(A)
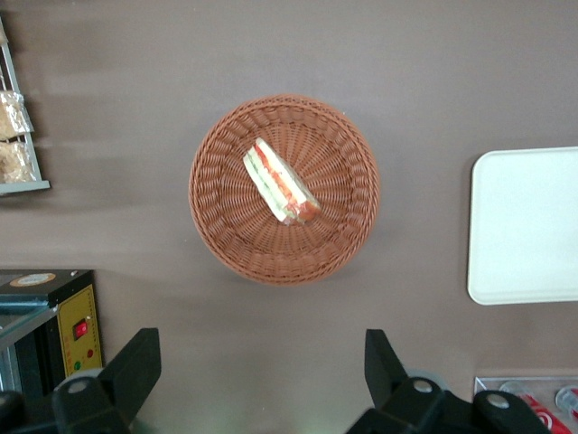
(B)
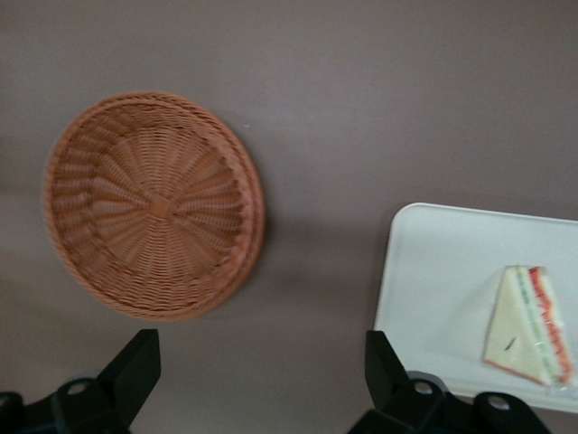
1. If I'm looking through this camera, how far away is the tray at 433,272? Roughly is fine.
479 millimetres
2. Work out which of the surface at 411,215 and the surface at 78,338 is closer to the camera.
the surface at 411,215
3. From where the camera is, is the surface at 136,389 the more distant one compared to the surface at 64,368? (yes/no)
no
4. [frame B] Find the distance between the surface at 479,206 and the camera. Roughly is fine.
460 millimetres
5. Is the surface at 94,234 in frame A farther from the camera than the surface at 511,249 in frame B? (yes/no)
yes
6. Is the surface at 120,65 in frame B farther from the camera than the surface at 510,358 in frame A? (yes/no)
no
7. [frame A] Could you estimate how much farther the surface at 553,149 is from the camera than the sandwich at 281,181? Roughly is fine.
85 millimetres
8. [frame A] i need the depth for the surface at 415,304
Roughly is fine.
628 millimetres
